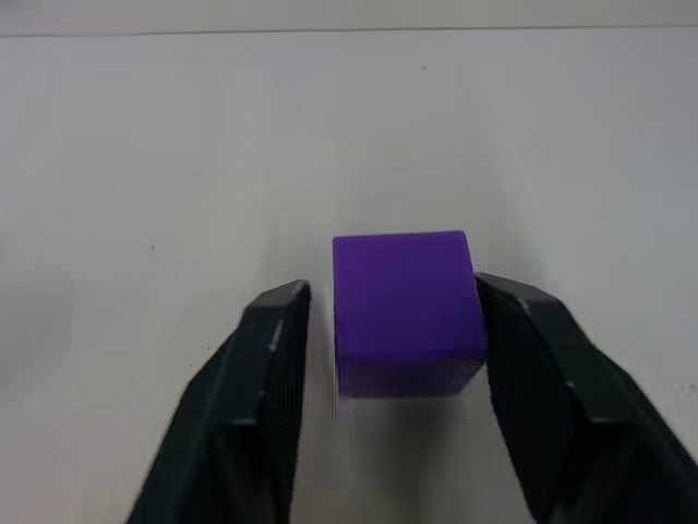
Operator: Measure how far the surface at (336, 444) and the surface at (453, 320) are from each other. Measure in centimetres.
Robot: 3.9 centimetres
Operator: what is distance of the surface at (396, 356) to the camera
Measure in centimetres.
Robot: Around 7.9 centimetres.
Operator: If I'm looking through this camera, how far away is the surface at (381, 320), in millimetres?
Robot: The surface at (381, 320) sits about 83 millimetres away.
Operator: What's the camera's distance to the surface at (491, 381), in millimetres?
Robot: I'd say 87 millimetres.
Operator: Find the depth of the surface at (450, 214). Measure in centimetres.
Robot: 12.8 centimetres or so.
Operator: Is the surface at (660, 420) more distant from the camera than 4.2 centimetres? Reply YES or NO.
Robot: YES
